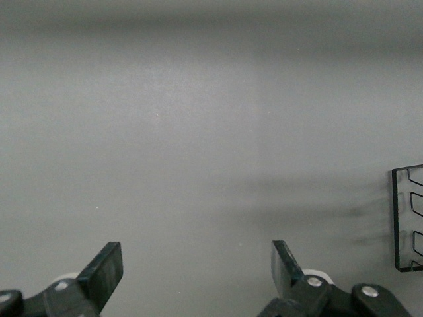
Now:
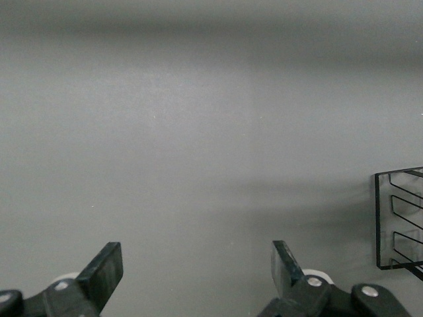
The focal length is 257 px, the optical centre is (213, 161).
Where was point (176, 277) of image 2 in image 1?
[184, 279]
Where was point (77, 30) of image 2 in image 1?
[77, 26]
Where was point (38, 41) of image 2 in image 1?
[38, 39]
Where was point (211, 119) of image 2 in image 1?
[216, 116]
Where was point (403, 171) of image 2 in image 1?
out of view
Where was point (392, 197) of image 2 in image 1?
[411, 194]
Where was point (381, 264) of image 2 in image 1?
[400, 266]
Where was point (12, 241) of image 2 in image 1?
[18, 243]
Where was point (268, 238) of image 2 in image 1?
[279, 239]
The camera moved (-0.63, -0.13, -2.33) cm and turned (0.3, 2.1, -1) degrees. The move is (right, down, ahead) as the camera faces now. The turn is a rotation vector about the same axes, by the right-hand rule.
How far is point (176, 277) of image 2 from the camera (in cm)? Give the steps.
Same point in image 1: (184, 279)
Lens distortion: small
Corrected for the turn = (184, 279) rotated by (-0.3, -2.1, 1) degrees = (172, 281)
Disparity in x = 172 - 176 = -4 px, too small to triangulate
Estimated depth ≈ 60.2 cm
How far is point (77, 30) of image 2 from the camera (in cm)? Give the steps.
Same point in image 1: (77, 26)
Lens distortion: small
Corrected for the turn = (77, 26) rotated by (-0.3, -2.1, 1) degrees = (68, 23)
Disparity in x = 68 - 77 = -9 px, too small to triangulate
Estimated depth ≈ 53.1 cm
